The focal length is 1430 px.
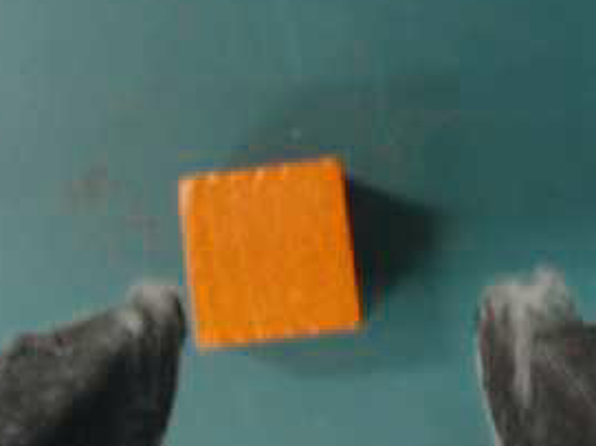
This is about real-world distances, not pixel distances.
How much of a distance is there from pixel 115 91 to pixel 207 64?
0.016 meters

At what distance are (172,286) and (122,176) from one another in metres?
0.020

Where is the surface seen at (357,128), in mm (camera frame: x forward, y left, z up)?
(236, -10, 16)

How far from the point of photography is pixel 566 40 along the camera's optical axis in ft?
0.778

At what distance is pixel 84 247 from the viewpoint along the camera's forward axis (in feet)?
0.772

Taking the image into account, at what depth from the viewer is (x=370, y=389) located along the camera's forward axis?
23.1 centimetres

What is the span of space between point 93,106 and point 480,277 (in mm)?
70

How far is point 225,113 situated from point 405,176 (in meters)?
0.032

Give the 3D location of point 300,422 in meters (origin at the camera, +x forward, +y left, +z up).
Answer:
(0.231, 0.000, -0.032)

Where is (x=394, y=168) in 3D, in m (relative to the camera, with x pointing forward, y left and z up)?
(0.235, -0.016, 0.009)

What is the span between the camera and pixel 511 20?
0.238 m

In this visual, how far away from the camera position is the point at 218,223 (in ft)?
0.667

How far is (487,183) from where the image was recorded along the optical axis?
235 millimetres

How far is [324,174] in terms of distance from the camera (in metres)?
0.202

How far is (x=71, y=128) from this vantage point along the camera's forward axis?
0.779 ft

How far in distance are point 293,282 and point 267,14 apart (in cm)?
5.7

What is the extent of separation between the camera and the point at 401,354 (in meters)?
0.232
